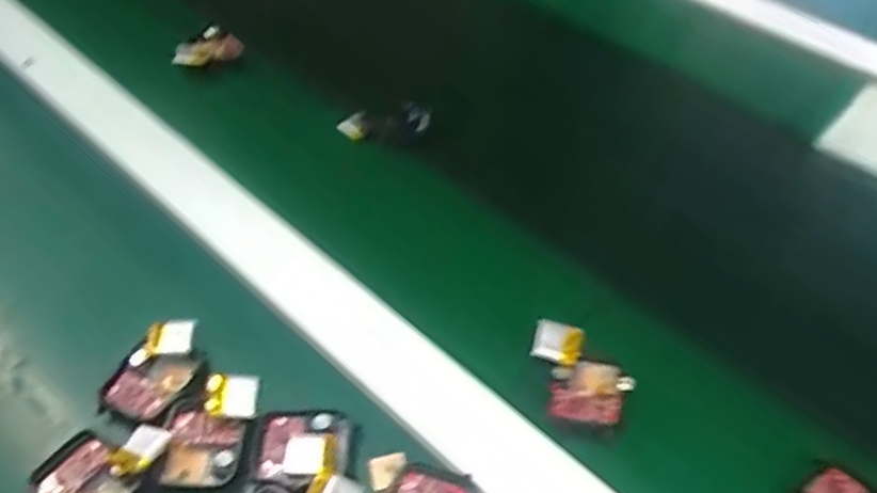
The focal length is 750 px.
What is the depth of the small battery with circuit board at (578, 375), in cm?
36.4
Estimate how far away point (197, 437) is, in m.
0.330
